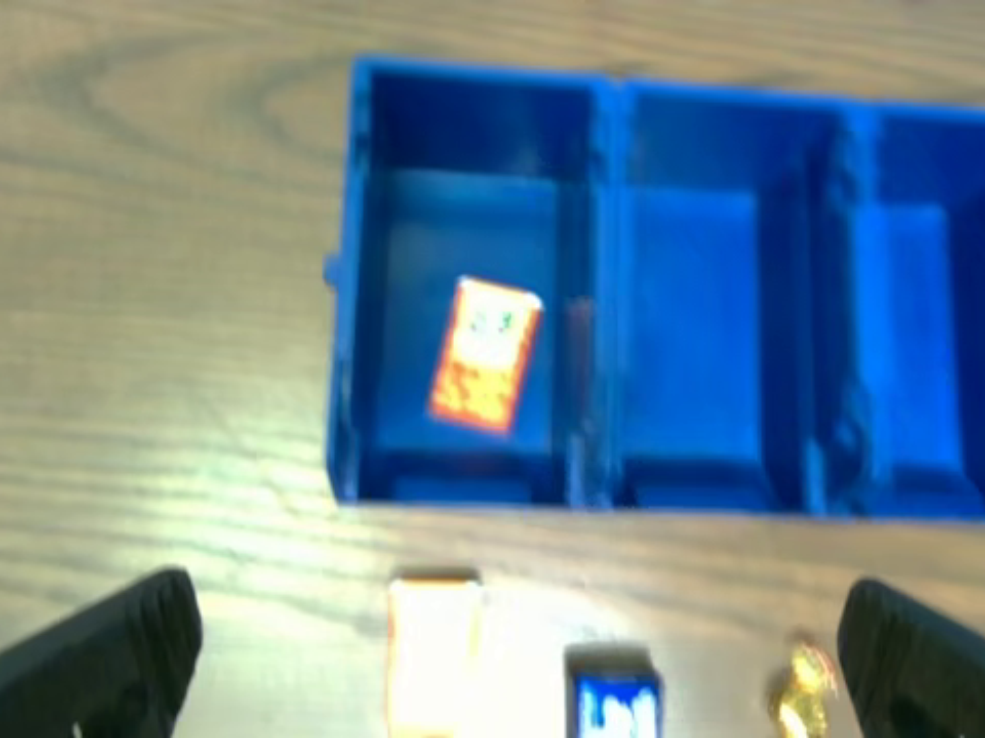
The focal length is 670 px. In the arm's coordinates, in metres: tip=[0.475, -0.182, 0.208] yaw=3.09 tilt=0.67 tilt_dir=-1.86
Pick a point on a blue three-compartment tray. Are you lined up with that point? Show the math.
Blue three-compartment tray: at (840, 357)
Where the gripper would land if lowered vertically: (448, 531)
Gap right in the picture ≈ 0.146 m
Gap up in the picture ≈ 0.073 m
Picture right, in the arm's axes = (cos(yaw), sin(yaw)) = (cos(3.09), sin(3.09)) = (-0.999, 0.052)
Picture up, in the arm's axes = (-sin(yaw), cos(yaw)) = (-0.052, -0.999)
Move = gap right × picture right + gap up × picture up = 0.146 × (-0.999, 0.052) + 0.073 × (-0.052, -0.999) = (-0.150, -0.065) m
Goal = tip + move = (0.475, -0.182) + (-0.150, -0.065) = (0.325, -0.247) m
Length of the move = √((-0.150)² + (-0.065)²) = 0.163 m
Lined up (within 0.02 m)? 0.163 ≥ 0.02, so no
